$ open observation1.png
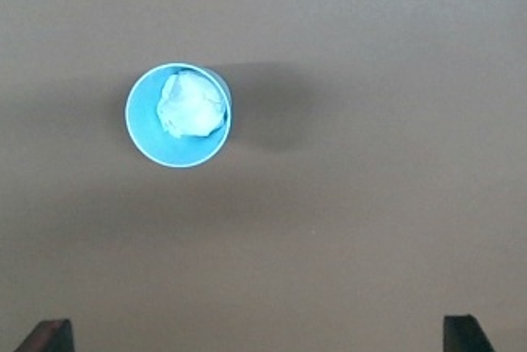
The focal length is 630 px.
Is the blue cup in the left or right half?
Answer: left
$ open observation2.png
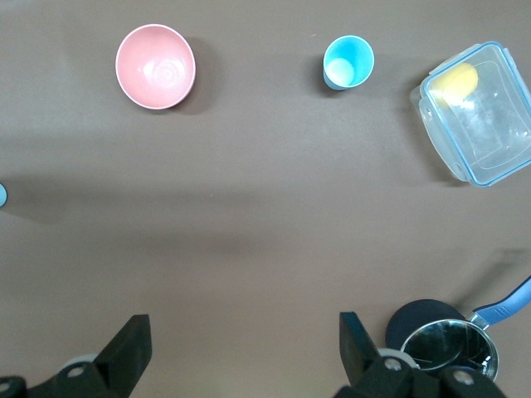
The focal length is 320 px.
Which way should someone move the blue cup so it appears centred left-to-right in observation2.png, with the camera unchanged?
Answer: left
